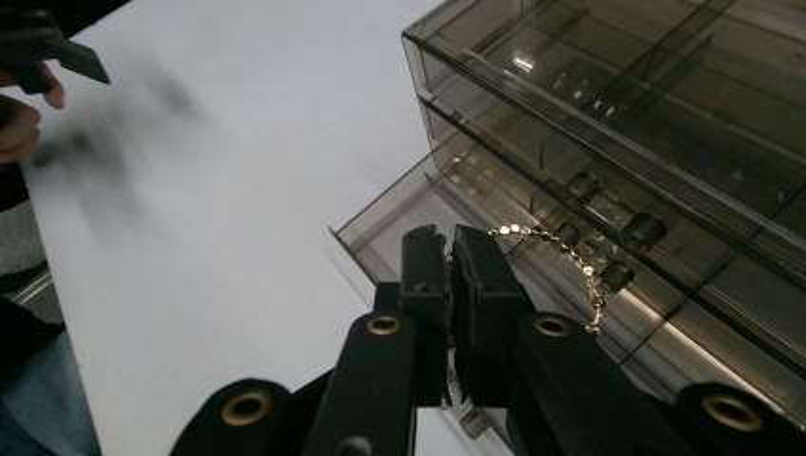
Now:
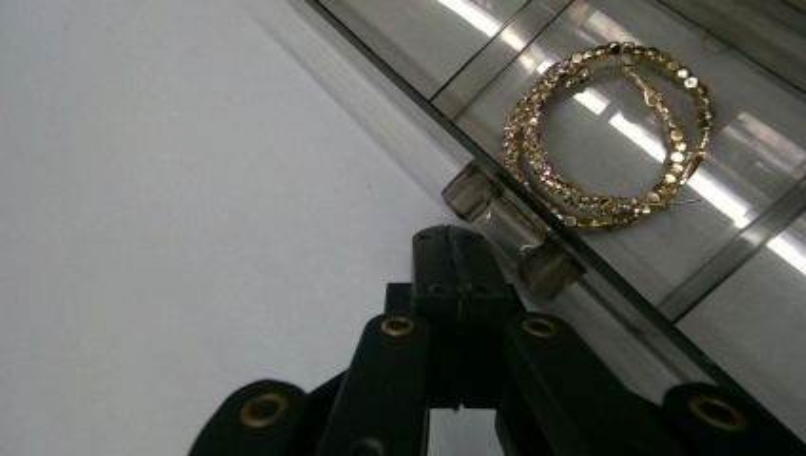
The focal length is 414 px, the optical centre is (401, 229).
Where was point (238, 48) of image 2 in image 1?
[322, 273]
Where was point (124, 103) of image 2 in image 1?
[251, 294]
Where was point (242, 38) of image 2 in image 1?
[325, 268]
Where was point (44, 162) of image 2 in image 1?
[195, 324]
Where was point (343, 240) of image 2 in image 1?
hidden
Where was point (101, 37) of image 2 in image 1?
[241, 252]
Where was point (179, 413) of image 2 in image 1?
out of view
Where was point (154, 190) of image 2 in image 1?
[265, 351]
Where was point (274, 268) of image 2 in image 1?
hidden
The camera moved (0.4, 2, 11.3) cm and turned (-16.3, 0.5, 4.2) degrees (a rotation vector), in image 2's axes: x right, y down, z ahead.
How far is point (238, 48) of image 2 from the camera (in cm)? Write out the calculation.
Same point in image 1: (322, 273)
Lens distortion: small
With the camera's turn undone = (322, 273) rotated by (16.3, -0.5, -4.2) degrees = (317, 160)
Shift in y = 160 - 48 = 112 px
Pixels from centre = 160 - 229 = -69 px
Depth = (focal length * move down - pixels from centre * move ahead) / shift = (414 * 2 - (-69) * 11.3) / 112 = (828 - (-779.7)) / 112 = 1607.7 / 112 = 14.4 cm
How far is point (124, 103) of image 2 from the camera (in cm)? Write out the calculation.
Same point in image 1: (251, 294)
Lens distortion: small
With the camera's turn undone = (251, 294) rotated by (16.3, -0.5, -4.2) degrees = (249, 186)
Shift in x = 249 - 124 = 125 px
Pixels from centre = 249 - 401 = -152 px
Depth = (focal length * move right - pixels from centre * move ahead) / shift = (414 * 0.4 - (-152) * 11.3) / 125 = (165.6 - (-1717.6)) / 125 = 1883.2 / 125 = 15.1 cm
